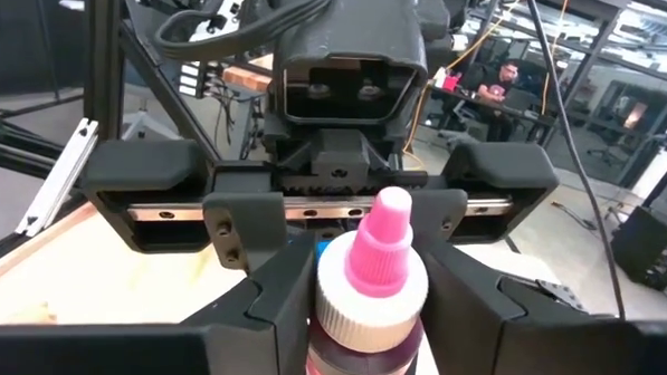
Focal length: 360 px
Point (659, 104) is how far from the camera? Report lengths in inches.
About 168.6 inches.
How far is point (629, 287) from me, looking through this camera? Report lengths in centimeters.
About 260.7 centimeters.
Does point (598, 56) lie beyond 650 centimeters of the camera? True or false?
False.
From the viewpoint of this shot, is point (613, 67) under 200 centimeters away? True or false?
False.
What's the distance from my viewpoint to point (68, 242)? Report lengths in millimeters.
About 412 millimeters.
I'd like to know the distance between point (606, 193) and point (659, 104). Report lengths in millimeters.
About 1280 millimeters.
